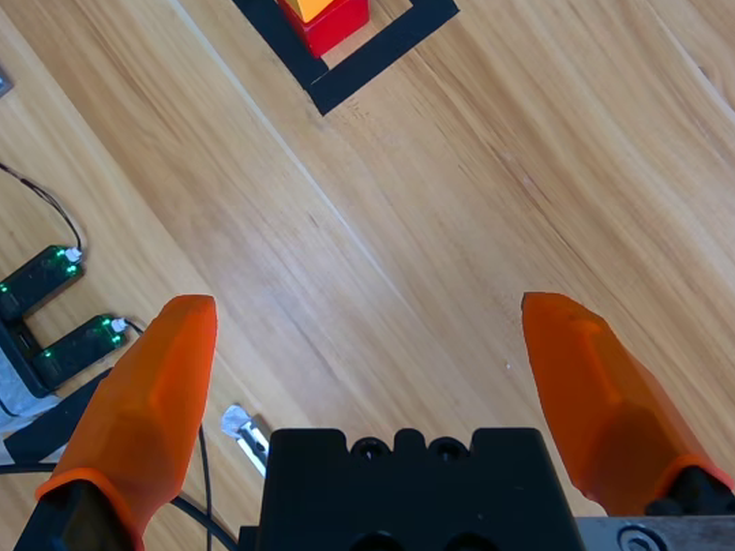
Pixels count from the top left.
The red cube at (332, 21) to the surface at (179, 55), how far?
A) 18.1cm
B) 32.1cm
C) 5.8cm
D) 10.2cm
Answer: D) 10.2cm
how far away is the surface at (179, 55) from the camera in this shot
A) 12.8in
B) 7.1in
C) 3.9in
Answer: A) 12.8in
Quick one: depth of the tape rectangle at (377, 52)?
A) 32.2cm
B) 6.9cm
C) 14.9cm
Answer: A) 32.2cm
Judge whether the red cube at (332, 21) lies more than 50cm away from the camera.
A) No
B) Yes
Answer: A) No
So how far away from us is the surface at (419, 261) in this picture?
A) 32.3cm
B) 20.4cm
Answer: A) 32.3cm
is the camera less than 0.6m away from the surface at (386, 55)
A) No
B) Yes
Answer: B) Yes
